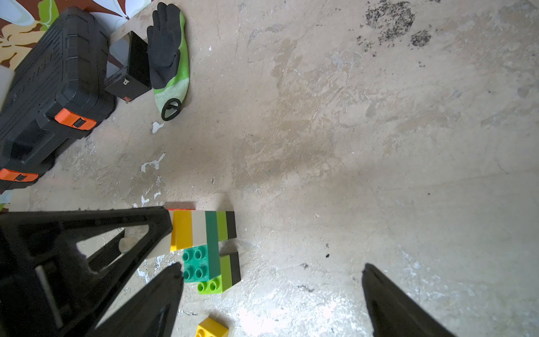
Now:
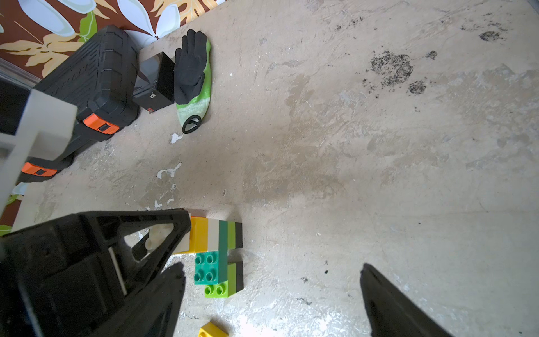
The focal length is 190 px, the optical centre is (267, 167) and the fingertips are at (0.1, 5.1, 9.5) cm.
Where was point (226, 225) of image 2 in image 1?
[215, 216]
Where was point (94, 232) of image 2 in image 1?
[11, 248]
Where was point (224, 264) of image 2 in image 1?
[215, 258]
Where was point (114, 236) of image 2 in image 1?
[49, 250]
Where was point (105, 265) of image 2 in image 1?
[28, 291]
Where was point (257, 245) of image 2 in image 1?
[252, 233]
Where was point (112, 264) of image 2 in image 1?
[41, 288]
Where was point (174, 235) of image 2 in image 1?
[147, 239]
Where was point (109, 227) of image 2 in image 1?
[43, 237]
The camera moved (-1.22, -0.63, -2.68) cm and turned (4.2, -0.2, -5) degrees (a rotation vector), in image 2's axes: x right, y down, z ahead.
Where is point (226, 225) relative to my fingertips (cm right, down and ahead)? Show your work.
In image 1: (215, 216)
Lens distortion: small
Without the rotation = (215, 216) rotated by (-4.2, 0.2, 5) degrees = (210, 226)
Disparity in x = 210 - 226 = -16 px
Pixels from centre = 210 - 267 = -57 px
Depth = (focal length * move right - pixels from centre * move ahead) / disparity = (190 * (-1.22) - (-57) * (-2.68)) / (-16) = (-231.8 - 152.76) / (-16) = -384.56 / (-16) = 24.0 cm
Right of the camera ≈ -5.2 cm
Down from the camera ≈ 6.8 cm
Offset = (right, down, depth) - fingertips = (-5.2, 6.8, 24.0) - (0.1, 5.1, 9.5) = (-5.3, 1.7, 14.5) cm
Would closing now pinch that exact spot? no
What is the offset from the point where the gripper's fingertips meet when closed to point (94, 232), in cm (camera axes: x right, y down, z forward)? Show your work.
In image 1: (11, 248)
Lens distortion: small
Without the rotation = (11, 248) rotated by (-4.2, 0.2, 5) degrees = (-2, 241)
Disparity in x = -2 - 94 = -96 px
Pixels from centre = -2 - 267 = -269 px
Depth = (focal length * move right - pixels from centre * move ahead) / disparity = (190 * (-1.22) - (-269) * (-2.68)) / (-96) = (-231.8 - 720.92) / (-96) = -952.72 / (-96) = 9.9 cm
Right of the camera ≈ -9.1 cm
Down from the camera ≈ 3.2 cm
Offset = (right, down, depth) - fingertips = (-9.1, 3.2, 9.9) - (0.1, 5.1, 9.5) = (-9.2, -1.9, 0.4) cm
Would closing now pinch that exact spot? no
